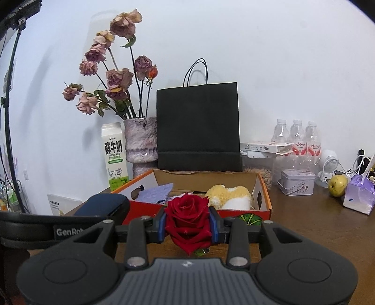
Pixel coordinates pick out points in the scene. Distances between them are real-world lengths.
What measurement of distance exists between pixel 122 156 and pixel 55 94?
27.96 inches

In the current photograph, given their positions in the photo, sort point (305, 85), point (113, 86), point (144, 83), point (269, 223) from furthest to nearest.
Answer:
1. point (144, 83)
2. point (305, 85)
3. point (113, 86)
4. point (269, 223)

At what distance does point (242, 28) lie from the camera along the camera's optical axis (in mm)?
465

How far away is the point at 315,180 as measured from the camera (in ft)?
1.67

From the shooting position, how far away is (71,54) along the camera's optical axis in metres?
0.65

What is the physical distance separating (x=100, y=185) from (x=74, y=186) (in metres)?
0.23

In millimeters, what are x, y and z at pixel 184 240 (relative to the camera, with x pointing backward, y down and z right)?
(-115, 50, -3)

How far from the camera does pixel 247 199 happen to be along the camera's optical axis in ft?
1.09

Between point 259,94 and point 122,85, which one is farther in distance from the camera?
point 259,94

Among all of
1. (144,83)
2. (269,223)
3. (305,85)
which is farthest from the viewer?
(144,83)

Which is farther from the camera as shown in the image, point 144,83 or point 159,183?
point 144,83

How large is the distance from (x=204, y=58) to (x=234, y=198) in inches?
19.67

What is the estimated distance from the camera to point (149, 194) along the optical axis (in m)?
0.43

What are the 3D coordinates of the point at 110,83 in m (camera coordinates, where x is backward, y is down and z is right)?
(-0.421, -0.246, -0.223)

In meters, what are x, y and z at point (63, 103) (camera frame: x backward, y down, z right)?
(-0.730, -0.365, -0.692)

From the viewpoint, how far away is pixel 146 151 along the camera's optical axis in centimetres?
55.2

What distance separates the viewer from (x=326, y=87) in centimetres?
44.4

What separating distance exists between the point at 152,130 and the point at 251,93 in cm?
36.1

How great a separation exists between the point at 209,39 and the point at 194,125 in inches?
14.04

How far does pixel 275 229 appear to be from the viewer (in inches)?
3.10

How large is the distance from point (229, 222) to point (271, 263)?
0.168 feet

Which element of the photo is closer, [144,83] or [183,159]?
[183,159]

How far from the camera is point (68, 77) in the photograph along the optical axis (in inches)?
26.93
